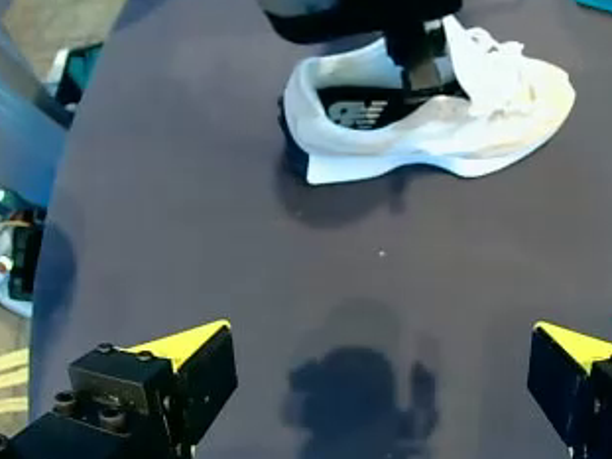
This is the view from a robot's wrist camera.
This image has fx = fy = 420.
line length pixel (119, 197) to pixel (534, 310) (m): 0.445
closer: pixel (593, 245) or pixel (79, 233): pixel (593, 245)
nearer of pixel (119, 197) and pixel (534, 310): pixel (534, 310)
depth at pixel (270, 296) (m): 0.386
